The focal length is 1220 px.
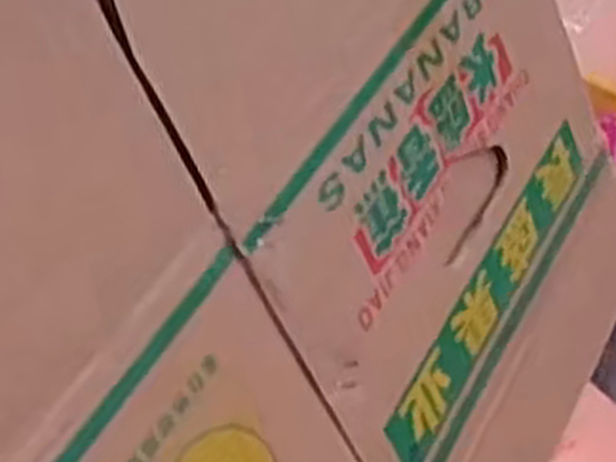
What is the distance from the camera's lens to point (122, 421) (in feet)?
1.395

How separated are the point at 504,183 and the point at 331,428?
0.170 meters

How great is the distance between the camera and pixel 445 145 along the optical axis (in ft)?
1.841

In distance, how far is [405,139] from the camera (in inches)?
21.19

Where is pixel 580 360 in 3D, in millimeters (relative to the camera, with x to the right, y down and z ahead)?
(154, 73, 685)

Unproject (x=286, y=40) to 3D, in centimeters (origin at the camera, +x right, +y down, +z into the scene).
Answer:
(-0.9, -7.5, 48.1)

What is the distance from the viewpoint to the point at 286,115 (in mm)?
481

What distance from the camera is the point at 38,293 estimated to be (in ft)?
1.292

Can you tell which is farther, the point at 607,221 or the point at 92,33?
the point at 607,221

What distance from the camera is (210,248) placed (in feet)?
1.476

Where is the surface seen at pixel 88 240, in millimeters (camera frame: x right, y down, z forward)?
(-72, 3, 407)

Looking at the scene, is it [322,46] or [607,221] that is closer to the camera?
[322,46]

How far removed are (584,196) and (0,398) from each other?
1.272 feet

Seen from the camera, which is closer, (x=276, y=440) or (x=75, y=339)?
(x=75, y=339)

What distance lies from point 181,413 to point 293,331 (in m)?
0.064

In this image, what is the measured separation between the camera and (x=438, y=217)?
56.0 centimetres

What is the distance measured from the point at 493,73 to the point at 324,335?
0.172 meters

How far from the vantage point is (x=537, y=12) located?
0.624m

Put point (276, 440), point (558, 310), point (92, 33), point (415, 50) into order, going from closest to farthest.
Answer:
point (92, 33)
point (276, 440)
point (415, 50)
point (558, 310)

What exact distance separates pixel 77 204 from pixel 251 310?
9.3cm

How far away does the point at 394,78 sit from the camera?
532 millimetres

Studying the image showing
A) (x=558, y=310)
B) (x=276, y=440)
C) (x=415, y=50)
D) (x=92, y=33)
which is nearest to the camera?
(x=92, y=33)

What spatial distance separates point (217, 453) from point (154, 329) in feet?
0.181
